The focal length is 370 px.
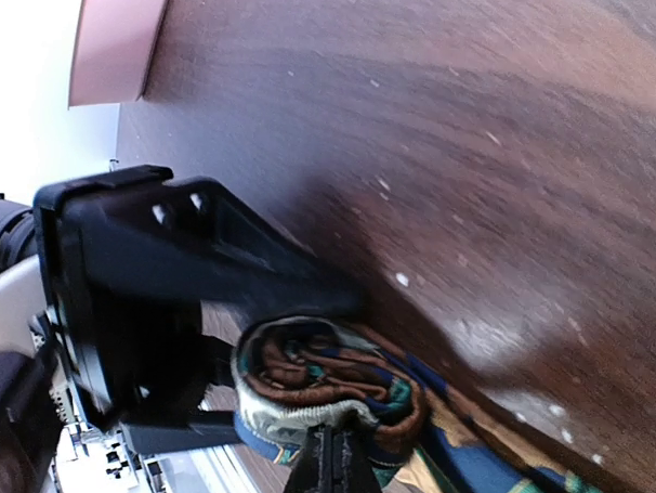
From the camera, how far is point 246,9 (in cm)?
15.6

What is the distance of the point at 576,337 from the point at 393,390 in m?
0.05

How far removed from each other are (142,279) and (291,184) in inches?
2.68

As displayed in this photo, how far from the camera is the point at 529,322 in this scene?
2.88 inches

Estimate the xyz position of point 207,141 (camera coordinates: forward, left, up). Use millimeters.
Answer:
(202, 71, 62)

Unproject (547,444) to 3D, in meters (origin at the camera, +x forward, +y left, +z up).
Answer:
(0.069, -0.053, -0.048)

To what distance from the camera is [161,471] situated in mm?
603

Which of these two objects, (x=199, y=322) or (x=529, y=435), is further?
(x=199, y=322)

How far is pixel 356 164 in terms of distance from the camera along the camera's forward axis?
0.11 metres

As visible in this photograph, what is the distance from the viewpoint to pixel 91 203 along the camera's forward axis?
0.286ft

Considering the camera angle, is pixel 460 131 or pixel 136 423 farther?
pixel 136 423

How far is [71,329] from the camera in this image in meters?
0.10

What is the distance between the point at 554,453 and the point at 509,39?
98 mm

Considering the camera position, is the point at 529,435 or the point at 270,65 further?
the point at 270,65

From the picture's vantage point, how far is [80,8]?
218 millimetres

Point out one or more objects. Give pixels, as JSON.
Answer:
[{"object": "tie", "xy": [322, 380]}]

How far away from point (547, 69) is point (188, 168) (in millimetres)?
218

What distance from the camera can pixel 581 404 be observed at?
0.206 feet
